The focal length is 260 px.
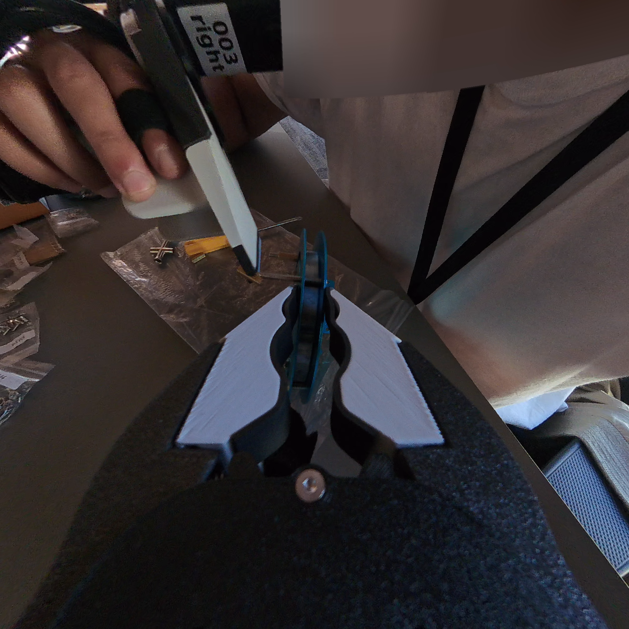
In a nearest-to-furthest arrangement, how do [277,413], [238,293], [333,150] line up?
[277,413] < [238,293] < [333,150]

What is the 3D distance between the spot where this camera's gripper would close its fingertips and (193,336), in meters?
0.153

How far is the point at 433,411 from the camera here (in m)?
0.070

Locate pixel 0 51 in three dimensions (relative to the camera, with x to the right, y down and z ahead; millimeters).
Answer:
(-146, -122, 123)

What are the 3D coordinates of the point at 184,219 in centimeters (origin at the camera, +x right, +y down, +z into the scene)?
(-8.2, -6.1, 16.8)

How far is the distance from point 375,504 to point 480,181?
23.0 centimetres

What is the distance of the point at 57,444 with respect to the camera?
0.646 ft

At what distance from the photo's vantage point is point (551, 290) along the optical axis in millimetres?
189

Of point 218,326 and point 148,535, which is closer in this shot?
point 148,535

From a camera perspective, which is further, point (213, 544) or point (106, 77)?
point (106, 77)

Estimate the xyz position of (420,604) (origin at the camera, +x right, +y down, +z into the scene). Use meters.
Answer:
(0.015, 0.042, 0.038)

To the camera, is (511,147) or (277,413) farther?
(511,147)

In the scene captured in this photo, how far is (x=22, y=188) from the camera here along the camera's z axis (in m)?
0.155

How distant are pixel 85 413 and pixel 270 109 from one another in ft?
1.354

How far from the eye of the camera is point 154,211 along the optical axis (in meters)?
0.136

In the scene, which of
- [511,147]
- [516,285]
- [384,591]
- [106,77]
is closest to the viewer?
[384,591]

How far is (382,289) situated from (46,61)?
0.271 meters

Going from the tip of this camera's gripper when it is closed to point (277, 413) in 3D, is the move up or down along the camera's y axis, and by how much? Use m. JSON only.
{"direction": "down", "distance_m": 0.041}

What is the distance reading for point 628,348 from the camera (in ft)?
0.577

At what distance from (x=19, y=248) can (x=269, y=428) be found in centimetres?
40.9

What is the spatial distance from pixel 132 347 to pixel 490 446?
0.274 m

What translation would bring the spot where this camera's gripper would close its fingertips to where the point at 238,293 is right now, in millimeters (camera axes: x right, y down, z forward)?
(-80, -8, 126)

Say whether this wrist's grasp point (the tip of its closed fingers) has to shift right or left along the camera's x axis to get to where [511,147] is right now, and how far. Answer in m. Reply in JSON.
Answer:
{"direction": "right", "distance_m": 0.130}

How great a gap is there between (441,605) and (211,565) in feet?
0.114

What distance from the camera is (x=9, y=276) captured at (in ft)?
0.906

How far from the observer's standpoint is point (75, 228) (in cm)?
32.2

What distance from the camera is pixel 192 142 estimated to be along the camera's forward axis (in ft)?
0.406
